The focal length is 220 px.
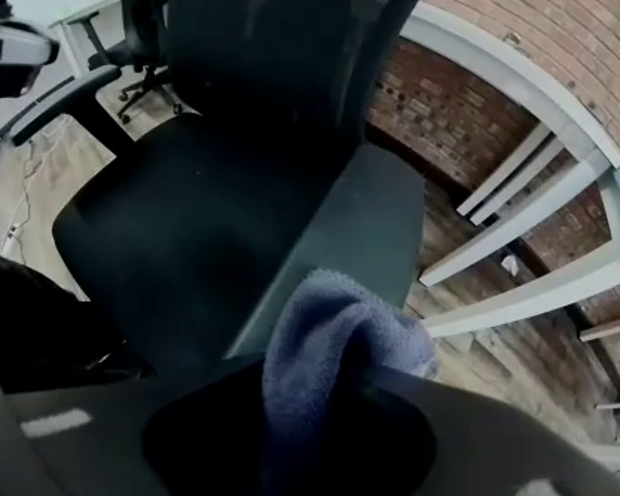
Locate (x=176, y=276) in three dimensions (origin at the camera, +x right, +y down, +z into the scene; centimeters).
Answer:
(-20.6, 4.5, 31.1)

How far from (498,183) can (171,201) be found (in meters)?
1.209

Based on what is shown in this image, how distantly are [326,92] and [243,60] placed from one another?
16.9 centimetres

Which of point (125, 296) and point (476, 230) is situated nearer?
point (125, 296)

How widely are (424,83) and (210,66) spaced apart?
3.056 ft

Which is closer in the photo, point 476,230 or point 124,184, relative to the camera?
point 124,184

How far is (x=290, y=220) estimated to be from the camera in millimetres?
374

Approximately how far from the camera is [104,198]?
1.128 feet

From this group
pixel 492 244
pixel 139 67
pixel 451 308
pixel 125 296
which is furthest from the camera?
pixel 139 67

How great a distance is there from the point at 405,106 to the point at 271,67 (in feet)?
3.016

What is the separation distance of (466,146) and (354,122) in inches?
35.35

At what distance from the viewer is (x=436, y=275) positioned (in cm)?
79.1

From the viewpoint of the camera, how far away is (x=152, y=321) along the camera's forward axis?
0.279 meters

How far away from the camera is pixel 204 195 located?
0.378 metres

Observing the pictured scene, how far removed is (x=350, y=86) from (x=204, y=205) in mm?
308

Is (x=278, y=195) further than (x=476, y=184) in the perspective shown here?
No

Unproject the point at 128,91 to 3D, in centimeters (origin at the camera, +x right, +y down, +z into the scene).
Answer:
(-131.7, -116.2, 115.5)

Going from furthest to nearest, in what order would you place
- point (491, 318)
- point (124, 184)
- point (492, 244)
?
1. point (492, 244)
2. point (491, 318)
3. point (124, 184)

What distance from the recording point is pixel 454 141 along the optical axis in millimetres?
911

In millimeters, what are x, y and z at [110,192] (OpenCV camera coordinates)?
(-400, -114, 351)

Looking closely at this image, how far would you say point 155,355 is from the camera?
0.261 meters

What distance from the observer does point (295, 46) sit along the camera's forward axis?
10.85 inches

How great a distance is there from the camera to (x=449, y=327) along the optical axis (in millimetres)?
613
